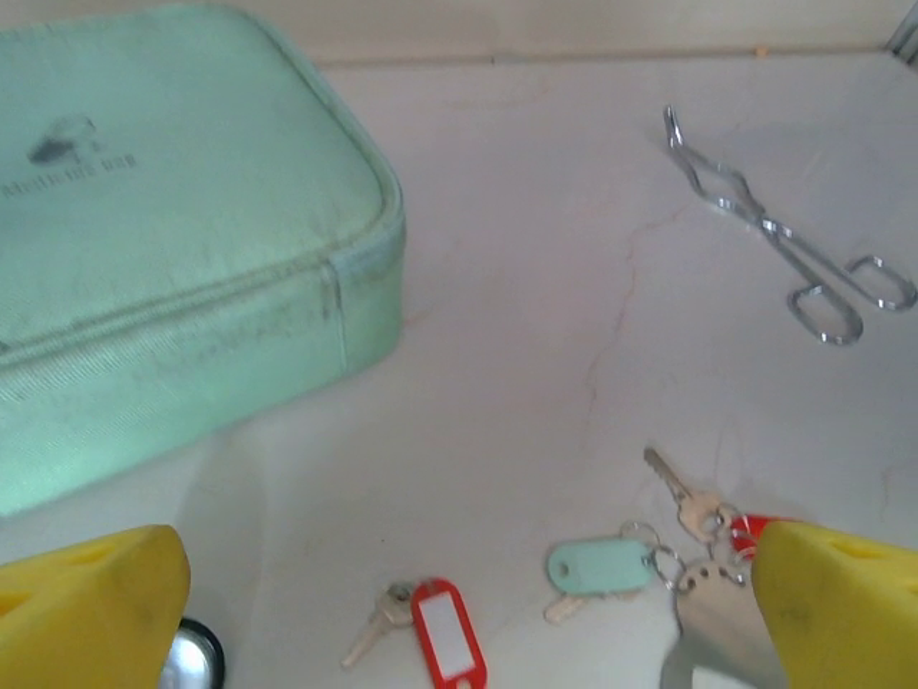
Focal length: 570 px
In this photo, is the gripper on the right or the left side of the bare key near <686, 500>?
left
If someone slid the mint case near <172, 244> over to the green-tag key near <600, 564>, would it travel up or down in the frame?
down
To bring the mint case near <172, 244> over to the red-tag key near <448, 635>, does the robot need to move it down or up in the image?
down
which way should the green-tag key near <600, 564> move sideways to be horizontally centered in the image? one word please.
left
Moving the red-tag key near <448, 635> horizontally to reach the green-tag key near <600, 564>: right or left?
right
